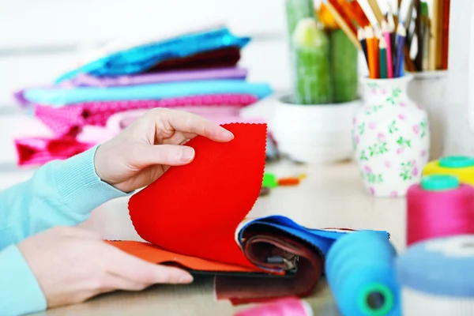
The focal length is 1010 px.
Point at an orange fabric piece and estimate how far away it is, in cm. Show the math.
Pixel: (174, 257)
Endpoints: (106, 242), (261, 270)
Size in pixels = √((261 − 106)² + (270 − 242)²) = 158 px
Physical size ≈ 18.0 cm
Depth = focal length × physical size ÷ size in pixels = 1010 × 18.0 ÷ 158 = 115.1 cm
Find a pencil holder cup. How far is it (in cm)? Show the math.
Pixel: (390, 138)
Endpoints: (387, 80), (392, 197)
Size in pixels = √((392 − 387)² + (197 − 80)²) = 117 px
Physical size ≈ 16.2 cm
Depth = focal length × physical size ÷ size in pixels = 1010 × 16.2 ÷ 117 = 139.8 cm
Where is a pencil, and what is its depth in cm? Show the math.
Pixel: (388, 48)
Endpoints: (384, 19), (391, 77)
Size in pixels = √((391 − 384)² + (77 − 19)²) = 58 px
Physical size ≈ 7.9 cm
Depth = focal length × physical size ÷ size in pixels = 1010 × 7.9 ÷ 58 = 137.6 cm
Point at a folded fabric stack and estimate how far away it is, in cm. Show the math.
Pixel: (140, 91)
Endpoints: (16, 141), (249, 41)
Size in pixels = √((249 − 16)² + (141 − 41)²) = 254 px
Physical size ≈ 43.3 cm
Depth = focal length × physical size ÷ size in pixels = 1010 × 43.3 ÷ 254 = 172.2 cm
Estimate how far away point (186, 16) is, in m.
2.226
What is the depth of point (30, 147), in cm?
175.8
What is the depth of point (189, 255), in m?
1.172
